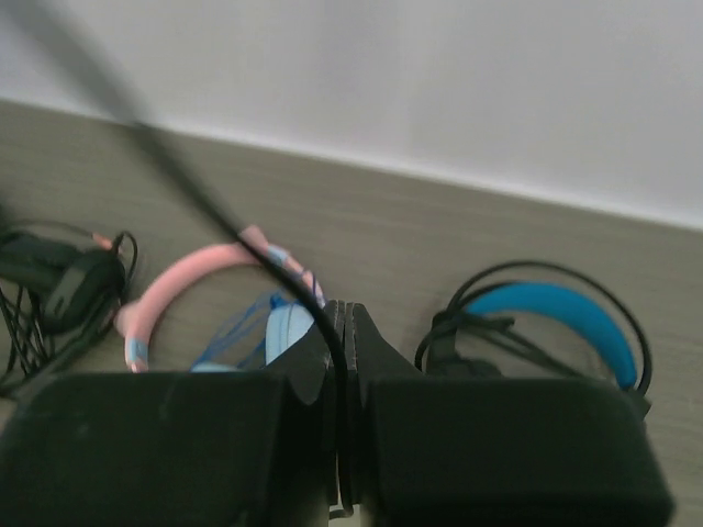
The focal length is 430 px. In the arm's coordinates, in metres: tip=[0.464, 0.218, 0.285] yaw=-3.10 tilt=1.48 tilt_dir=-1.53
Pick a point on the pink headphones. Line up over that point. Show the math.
Pink headphones: at (137, 317)
Where the gripper would land: (354, 457)
Error right in the picture ≈ -0.199 m
Error up in the picture ≈ 0.110 m
Picture right, in the arm's axes = (cos(yaw), sin(yaw)) = (cos(-3.10), sin(-3.10)) = (-0.999, -0.042)
Picture up, in the arm's axes = (-sin(yaw), cos(yaw)) = (0.042, -0.999)
Move = error right × picture right + error up × picture up = -0.199 × (-0.999, -0.042) + 0.110 × (0.042, -0.999) = (0.203, -0.102) m
New position = tip + move = (0.464, 0.218) + (0.203, -0.102) = (0.667, 0.116) m
Distance to move = √(0.203² + (-0.102)²) = 0.227 m
Already lined up (within 0.02 m)? 0.227 ≥ 0.02, so no
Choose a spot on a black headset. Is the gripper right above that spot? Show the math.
Black headset: at (69, 288)
Where the gripper would land: (354, 457)
Error right in the picture ≈ -0.244 m
Error up in the picture ≈ 0.118 m
Picture right, in the arm's axes = (cos(yaw), sin(yaw)) = (cos(-3.10), sin(-3.10)) = (-0.999, -0.042)
Picture up, in the arm's axes = (-sin(yaw), cos(yaw)) = (0.042, -0.999)
Move = error right × picture right + error up × picture up = -0.244 × (-0.999, -0.042) + 0.118 × (0.042, -0.999) = (0.249, -0.108) m
New position = tip + move = (0.464, 0.218) + (0.249, -0.108) = (0.713, 0.110) m
Distance to move = √(0.249² + (-0.108)²) = 0.271 m
Lined up (within 0.02 m)? 0.271 ≥ 0.02, so no
